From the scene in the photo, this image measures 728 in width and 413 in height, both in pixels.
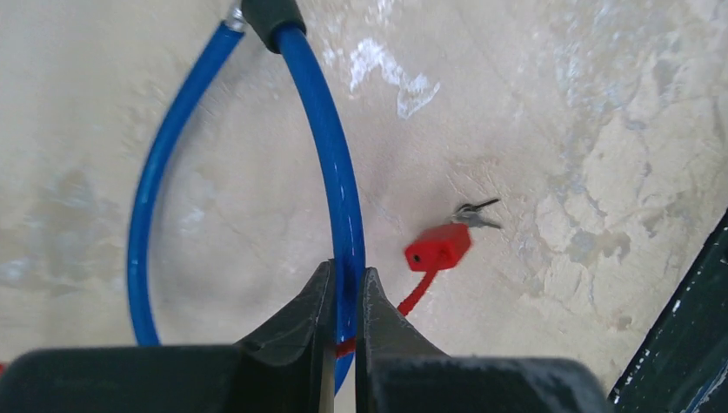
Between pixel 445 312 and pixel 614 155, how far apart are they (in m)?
0.164

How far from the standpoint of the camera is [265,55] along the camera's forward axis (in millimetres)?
238

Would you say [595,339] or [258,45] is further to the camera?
[595,339]

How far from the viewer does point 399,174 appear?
0.257 meters

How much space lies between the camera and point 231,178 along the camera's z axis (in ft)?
0.833

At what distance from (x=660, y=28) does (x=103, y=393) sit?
32.8 centimetres

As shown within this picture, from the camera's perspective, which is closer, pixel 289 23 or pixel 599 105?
pixel 289 23

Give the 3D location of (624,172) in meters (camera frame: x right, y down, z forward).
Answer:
(0.186, -0.024, 0.261)

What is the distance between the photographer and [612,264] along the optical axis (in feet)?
0.904

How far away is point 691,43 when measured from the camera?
0.243 m

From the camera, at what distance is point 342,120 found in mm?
248

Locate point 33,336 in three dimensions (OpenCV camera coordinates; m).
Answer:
(-0.243, 0.096, 0.275)

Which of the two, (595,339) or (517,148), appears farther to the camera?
(595,339)

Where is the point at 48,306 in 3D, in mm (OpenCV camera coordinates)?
(-228, 72, 270)

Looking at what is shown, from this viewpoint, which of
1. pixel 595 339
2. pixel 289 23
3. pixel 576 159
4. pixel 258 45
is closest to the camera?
pixel 289 23

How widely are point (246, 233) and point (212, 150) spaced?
0.060 metres

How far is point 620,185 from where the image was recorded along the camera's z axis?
26.2cm

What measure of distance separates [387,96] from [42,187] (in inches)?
9.40

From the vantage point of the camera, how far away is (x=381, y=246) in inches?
10.51

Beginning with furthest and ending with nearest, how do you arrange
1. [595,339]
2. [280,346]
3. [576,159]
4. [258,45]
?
[595,339] > [576,159] > [258,45] > [280,346]

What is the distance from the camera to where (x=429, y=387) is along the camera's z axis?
3.1 cm

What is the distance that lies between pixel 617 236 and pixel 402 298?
0.166 meters

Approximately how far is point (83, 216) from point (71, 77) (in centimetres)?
9.1
